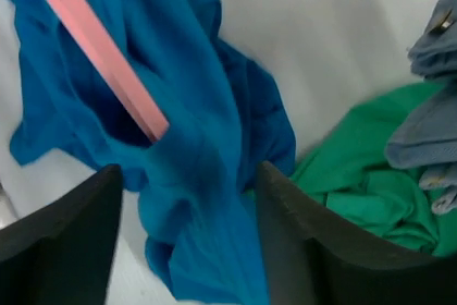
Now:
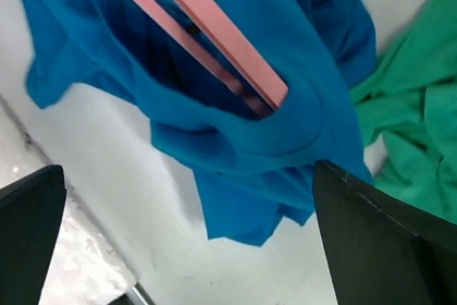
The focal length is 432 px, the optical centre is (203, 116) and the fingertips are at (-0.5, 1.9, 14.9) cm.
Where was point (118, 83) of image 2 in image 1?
[88, 153]
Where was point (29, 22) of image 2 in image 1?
[23, 93]
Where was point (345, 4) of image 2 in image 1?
[275, 120]
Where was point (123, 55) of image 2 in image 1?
[93, 121]
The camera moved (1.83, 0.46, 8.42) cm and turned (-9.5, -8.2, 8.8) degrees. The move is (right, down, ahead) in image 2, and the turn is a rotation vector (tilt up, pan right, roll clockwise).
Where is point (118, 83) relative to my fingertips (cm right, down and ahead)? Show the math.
Match in image 1: (88, 153)
Lens distortion: small
Corrected for the turn = (88, 153) rotated by (9.5, 8.2, -8.8) degrees = (154, 93)
Parallax in x = 154 - 118 = 36 px
Pixels from centre = 154 - 203 = -49 px
Depth = (focal length * move right - pixels from centre * move ahead) / parallax = (432 * 1.83 - (-49) * 8.42) / 36 = (790.56 - (-412.58)) / 36 = 1203.14 / 36 = 33.4 cm
Right of the camera = (x - centre x) * depth / focal length = (118 - 203) * 33.4 / 432 = -6.6 cm
Down from the camera = (y - centre y) * depth / focal length = (83 - 116) * 33.4 / 432 = -2.6 cm
Offset = (right, down, depth) - fingertips = (-6.6, -2.6, 33.4) - (-0.5, 1.9, 14.9) = (-6.1, -4.5, 18.5) cm
Between the fingers? no
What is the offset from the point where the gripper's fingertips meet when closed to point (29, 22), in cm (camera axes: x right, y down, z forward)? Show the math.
Match in image 1: (23, 93)
Lens distortion: small
Corrected for the turn = (23, 93) rotated by (9.5, 8.2, -8.8) degrees = (83, 46)
Parallax in x = 83 - 29 = 54 px
Pixels from centre = 83 - 203 = -120 px
Depth = (focal length * move right - pixels from centre * move ahead) / parallax = (432 * 1.83 - (-120) * 8.42) / 54 = (790.56 - (-1010.4)) / 54 = 1800.96 / 54 = 33.4 cm
Right of the camera = (x - centre x) * depth / focal length = (29 - 203) * 33.4 / 432 = -13.5 cm
Down from the camera = (y - centre y) * depth / focal length = (22 - 116) * 33.4 / 432 = -7.3 cm
Offset = (right, down, depth) - fingertips = (-13.5, -7.3, 33.4) - (-0.5, 1.9, 14.9) = (-13.0, -9.2, 18.5) cm
Between the fingers? no
